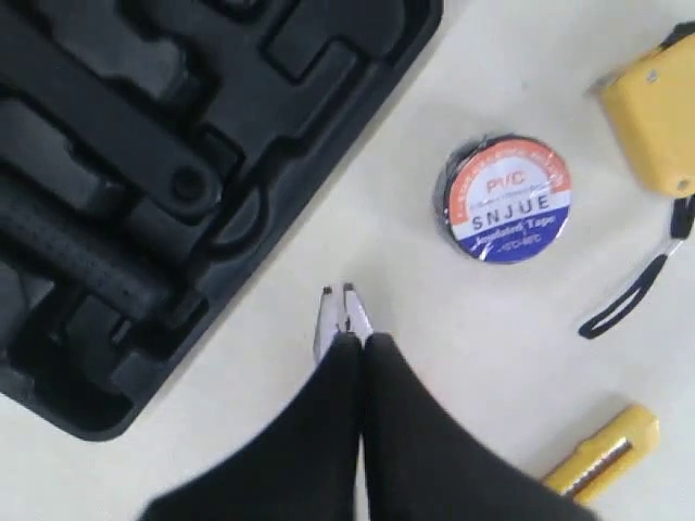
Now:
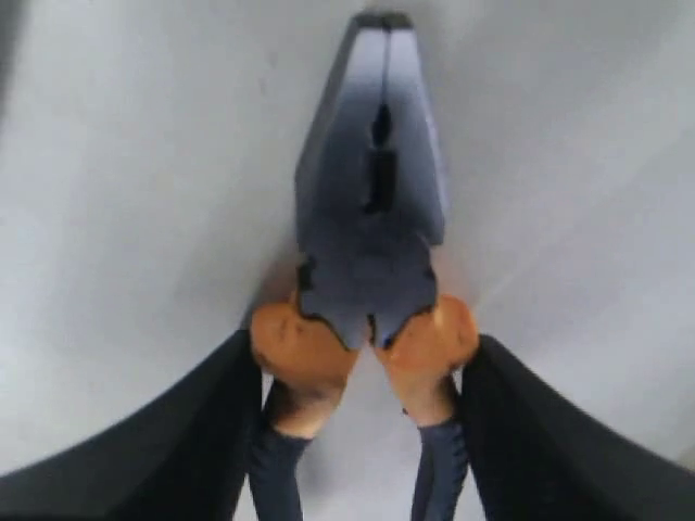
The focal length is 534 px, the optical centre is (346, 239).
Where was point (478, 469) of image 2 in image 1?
on the gripper
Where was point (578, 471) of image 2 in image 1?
on the gripper
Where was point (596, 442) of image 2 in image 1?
on the gripper
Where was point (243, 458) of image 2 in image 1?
on the gripper
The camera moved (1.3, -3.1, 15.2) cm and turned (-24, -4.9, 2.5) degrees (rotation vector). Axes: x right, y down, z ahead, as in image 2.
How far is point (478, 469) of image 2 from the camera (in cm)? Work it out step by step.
Match in image 1: it moves with the camera, so can't triangulate
Depth ≈ 10.5 cm
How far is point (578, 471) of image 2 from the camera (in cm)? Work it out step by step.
Match in image 1: it moves with the camera, so can't triangulate
Depth ≈ 6.6 cm
